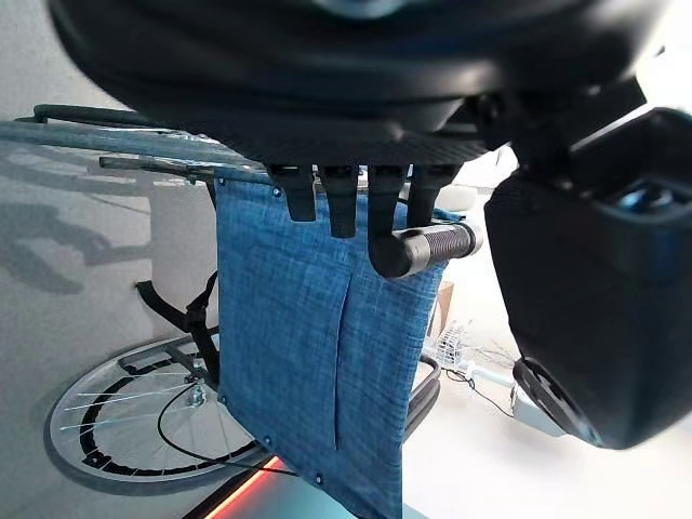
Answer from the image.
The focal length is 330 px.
Prompt: Find the depth of the spot at pixel (529, 217). Use mm. Tell me briefly.
Response: Somewhere near 68 mm.

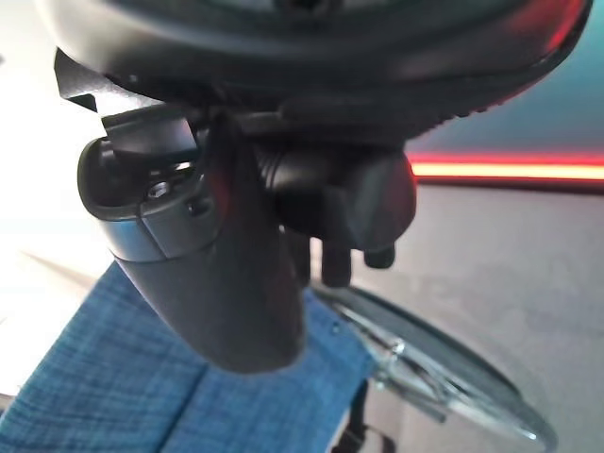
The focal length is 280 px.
Prompt: Find the depth of the spot at pixel (3, 417). Use mm. Tell me briefly.
Response: Somewhere near 143 mm.

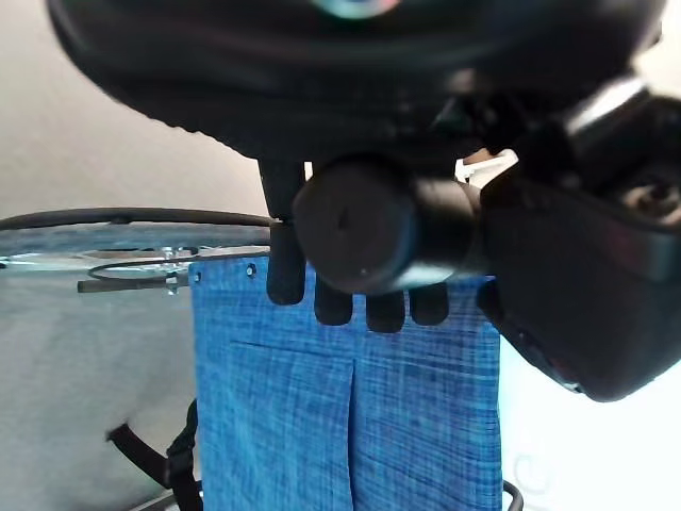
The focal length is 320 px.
Prompt: Find the depth of the spot at pixel (663, 315). Use mm. Tell me briefly.
Response: Somewhere near 57 mm.

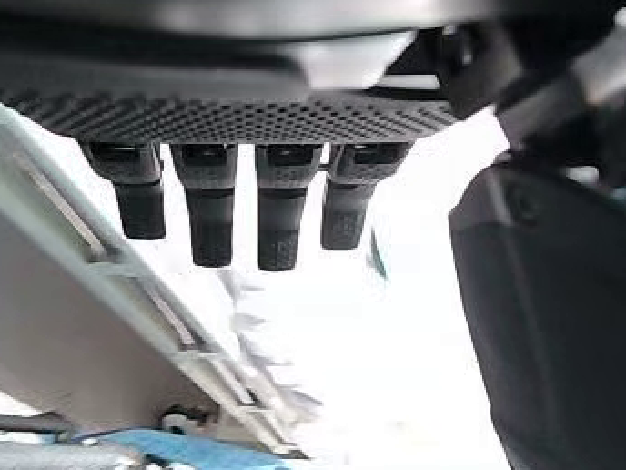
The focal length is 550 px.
Prompt: Find the depth of the spot at pixel (233, 164). Use mm. Tell me briefly.
Response: Somewhere near 152 mm.

